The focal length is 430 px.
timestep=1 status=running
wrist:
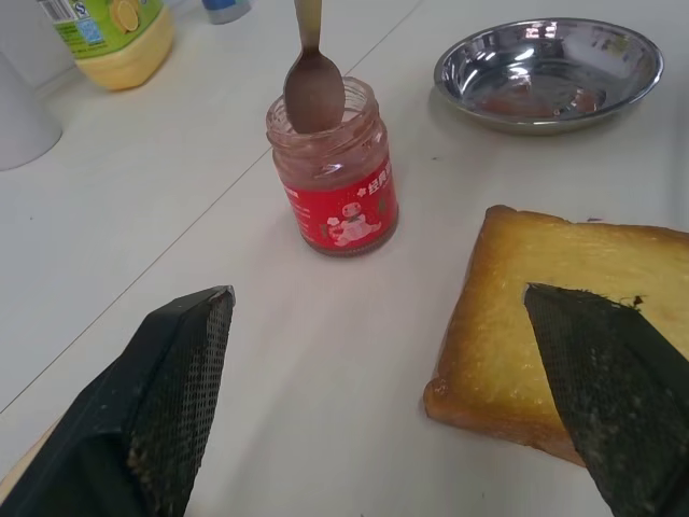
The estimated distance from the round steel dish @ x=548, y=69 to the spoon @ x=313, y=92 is 22.2 cm.
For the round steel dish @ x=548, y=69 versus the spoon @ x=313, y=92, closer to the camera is the spoon.
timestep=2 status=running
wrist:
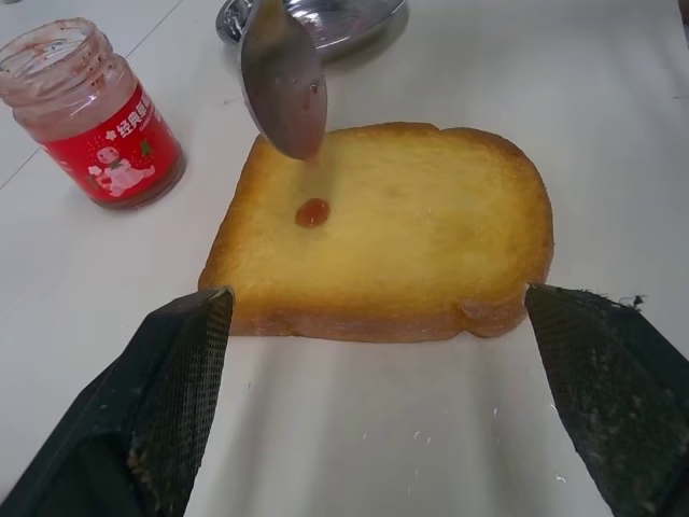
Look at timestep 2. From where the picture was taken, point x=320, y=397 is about 15.4 cm away.
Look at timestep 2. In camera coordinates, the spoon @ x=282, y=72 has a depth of 14.7 cm.
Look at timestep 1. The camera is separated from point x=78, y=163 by 37.7 cm.
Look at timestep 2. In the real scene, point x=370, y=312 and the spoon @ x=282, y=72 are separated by 8.9 cm, point to point.
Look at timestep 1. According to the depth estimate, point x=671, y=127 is 25.7 cm from the camera.
